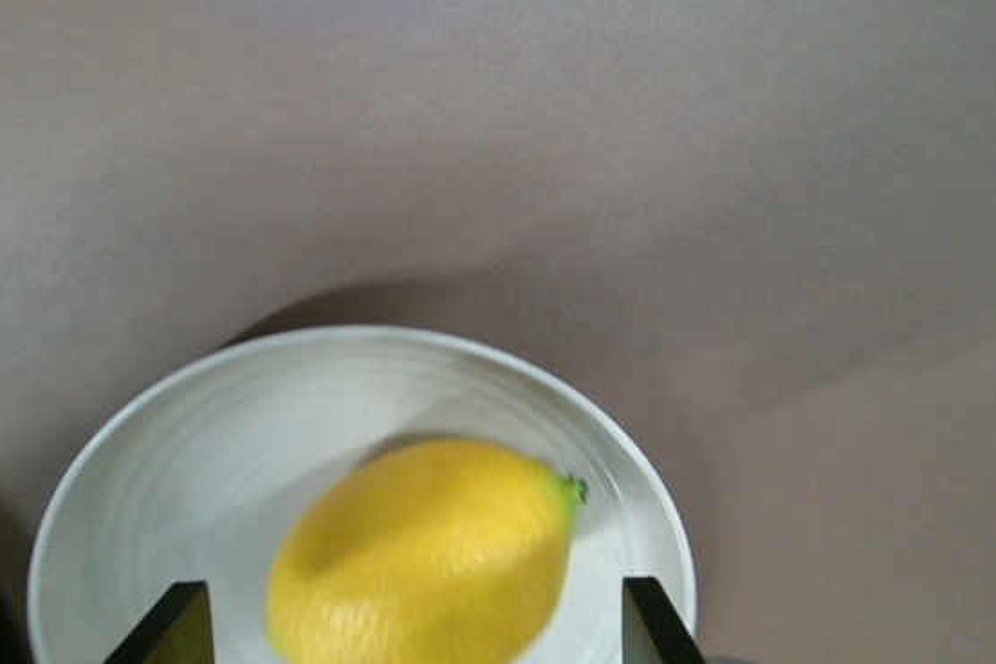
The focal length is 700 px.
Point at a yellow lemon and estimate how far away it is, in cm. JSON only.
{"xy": [426, 576], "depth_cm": 17.2}
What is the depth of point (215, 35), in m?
0.187
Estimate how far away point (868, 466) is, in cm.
23.4
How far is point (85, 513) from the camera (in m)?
0.209
